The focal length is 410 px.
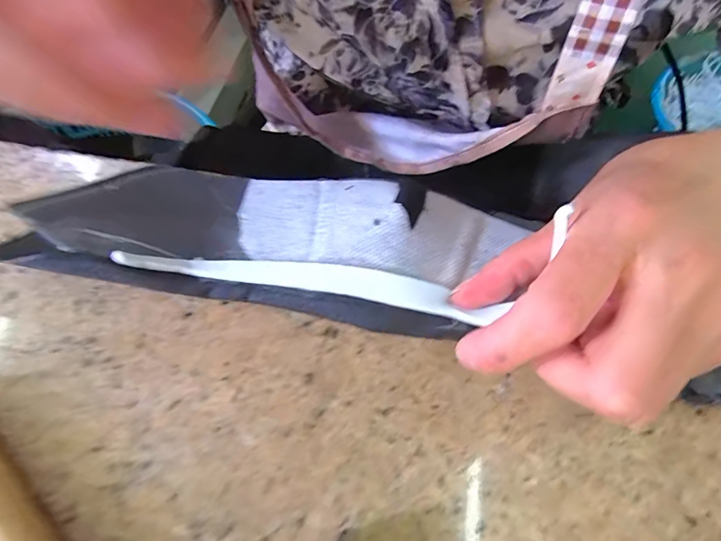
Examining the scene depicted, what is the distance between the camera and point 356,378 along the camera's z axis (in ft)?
0.558

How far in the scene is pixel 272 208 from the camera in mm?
203

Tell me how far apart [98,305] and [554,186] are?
27.6cm

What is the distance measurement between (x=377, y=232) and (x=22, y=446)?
0.158 metres

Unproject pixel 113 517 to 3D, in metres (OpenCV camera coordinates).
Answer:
(-0.086, 0.086, 0.153)

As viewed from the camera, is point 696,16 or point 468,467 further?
point 696,16

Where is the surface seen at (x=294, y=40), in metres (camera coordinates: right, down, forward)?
(-0.037, -0.133, 0.232)

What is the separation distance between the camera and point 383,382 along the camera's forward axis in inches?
6.64

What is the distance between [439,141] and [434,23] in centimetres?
6.3

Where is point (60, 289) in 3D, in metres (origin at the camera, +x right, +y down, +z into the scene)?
(-0.137, 0.008, 0.196)

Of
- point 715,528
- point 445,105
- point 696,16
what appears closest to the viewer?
point 715,528

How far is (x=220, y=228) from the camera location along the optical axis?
0.200 metres

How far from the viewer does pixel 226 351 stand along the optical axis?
17.8 cm

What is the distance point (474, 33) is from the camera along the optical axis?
19.5 cm

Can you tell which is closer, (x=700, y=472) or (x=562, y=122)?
(x=700, y=472)

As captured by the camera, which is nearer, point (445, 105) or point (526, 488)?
point (526, 488)

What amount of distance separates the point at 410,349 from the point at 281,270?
0.065 m

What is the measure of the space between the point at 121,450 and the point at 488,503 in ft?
0.452

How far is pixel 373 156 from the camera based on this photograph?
269 mm

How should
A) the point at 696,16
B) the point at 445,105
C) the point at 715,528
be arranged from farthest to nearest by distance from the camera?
the point at 445,105 → the point at 696,16 → the point at 715,528

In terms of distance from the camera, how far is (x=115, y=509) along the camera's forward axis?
154mm

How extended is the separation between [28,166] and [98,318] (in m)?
0.111

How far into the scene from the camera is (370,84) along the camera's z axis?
9.50 inches
